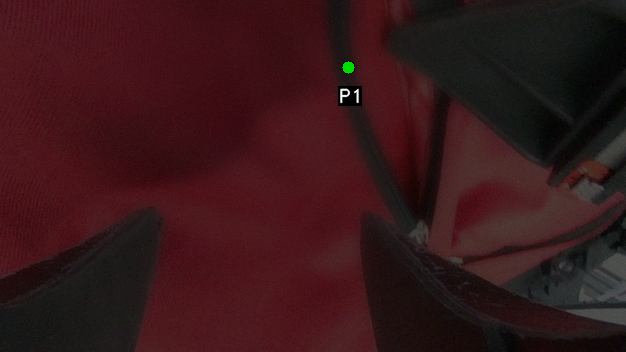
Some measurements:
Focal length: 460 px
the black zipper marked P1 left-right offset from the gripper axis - 34 mm to the right
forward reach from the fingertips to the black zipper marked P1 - 68 mm
